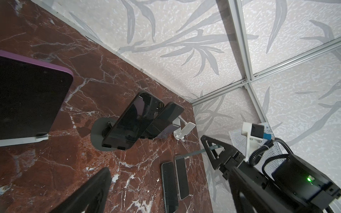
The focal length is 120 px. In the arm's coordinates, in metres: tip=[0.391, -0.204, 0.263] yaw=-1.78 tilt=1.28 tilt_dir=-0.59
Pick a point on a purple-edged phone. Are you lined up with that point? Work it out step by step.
Purple-edged phone: pixel (27, 101)
Spot straight below the gripper: (60, 189)
Offset right in the picture ≈ -0.099 m
Offset up in the picture ≈ 0.080 m
Picture right, in the arm's axes = (cos(yaw), sin(yaw)) = (cos(-1.78), sin(-1.78)) = (-0.208, -0.978)
Picture up, in the arm's axes = (-sin(yaw), cos(yaw)) = (0.978, -0.208)
Move = offset right * picture right + offset up * picture up = -0.099 * (-0.208, -0.978) + 0.080 * (0.978, -0.208) = (0.099, 0.080) m
New position = tip + move = (0.391, -0.204) + (0.099, 0.080) = (0.490, -0.124) m
Distance to move = sqrt(0.099^2 + 0.080^2) = 0.127 m
Lined up (within 0.02 m)? 0.127 >= 0.02, so no
